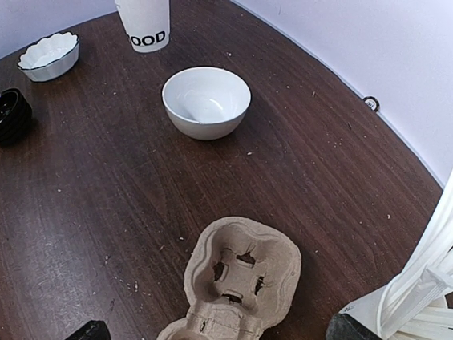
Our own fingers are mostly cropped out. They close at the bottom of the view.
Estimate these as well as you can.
Along the approach direction, how far must the gripper still advance to reach the white bowl near x=206, y=99? (Unit: cm) Roughly is fine. Don't use digits. Thirty-five centimetres
is the gripper right of the white bowl near x=206, y=99 Yes
Compute the up-down displacement of the white bowl near x=206, y=99 from the gripper's pointing axis in the tool frame. (Unit: cm) Roughly is fine. Don't use digits. Up by five centimetres
